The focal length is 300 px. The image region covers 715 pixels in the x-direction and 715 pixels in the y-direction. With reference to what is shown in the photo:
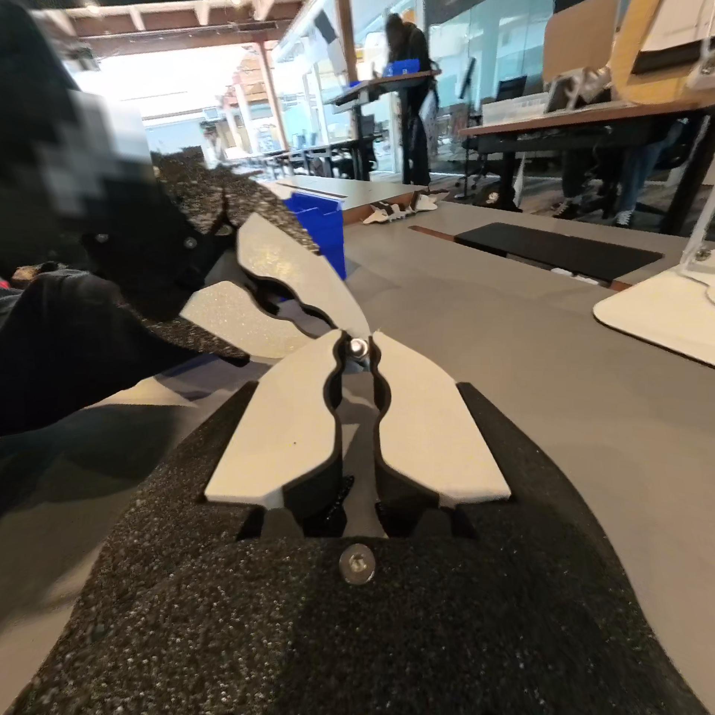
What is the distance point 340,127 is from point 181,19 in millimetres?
3238

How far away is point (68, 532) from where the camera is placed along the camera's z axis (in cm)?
18.5

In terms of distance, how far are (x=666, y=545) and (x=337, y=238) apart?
1.269 ft

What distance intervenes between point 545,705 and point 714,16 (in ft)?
1.270

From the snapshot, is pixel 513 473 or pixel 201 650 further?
pixel 513 473

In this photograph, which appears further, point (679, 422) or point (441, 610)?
point (679, 422)

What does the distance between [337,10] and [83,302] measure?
5704 mm

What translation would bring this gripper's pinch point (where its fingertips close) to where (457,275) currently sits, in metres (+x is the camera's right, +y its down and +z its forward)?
(0.130, -0.097, 0.248)

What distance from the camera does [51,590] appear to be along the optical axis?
16.0cm

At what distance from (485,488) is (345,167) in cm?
505.5

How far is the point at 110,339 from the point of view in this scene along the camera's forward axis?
20.5 cm

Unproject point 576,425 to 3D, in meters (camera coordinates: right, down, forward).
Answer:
(0.139, 0.043, 0.190)

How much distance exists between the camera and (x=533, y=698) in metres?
0.036

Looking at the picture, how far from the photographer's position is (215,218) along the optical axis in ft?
0.485

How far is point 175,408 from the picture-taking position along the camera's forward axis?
264mm

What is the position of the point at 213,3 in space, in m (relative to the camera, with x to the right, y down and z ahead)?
(-2.378, -5.833, 4.943)

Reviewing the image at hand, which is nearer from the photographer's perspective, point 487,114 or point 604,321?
point 604,321

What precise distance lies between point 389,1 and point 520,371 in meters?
6.885

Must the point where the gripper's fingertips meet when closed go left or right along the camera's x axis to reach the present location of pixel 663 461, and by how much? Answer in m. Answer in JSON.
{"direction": "right", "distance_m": 0.167}

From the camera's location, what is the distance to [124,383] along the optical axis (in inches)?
8.98

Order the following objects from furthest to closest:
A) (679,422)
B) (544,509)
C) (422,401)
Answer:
(679,422)
(422,401)
(544,509)

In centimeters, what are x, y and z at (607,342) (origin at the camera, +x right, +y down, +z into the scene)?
(20.5, -1.3, 24.6)

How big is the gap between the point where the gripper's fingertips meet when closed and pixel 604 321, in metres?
0.248

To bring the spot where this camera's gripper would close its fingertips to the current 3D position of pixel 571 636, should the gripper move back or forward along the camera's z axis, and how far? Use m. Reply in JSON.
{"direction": "back", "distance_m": 0.102}

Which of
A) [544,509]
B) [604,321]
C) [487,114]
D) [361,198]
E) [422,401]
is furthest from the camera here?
[487,114]

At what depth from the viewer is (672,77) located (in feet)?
0.742

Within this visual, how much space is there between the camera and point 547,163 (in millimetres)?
3869
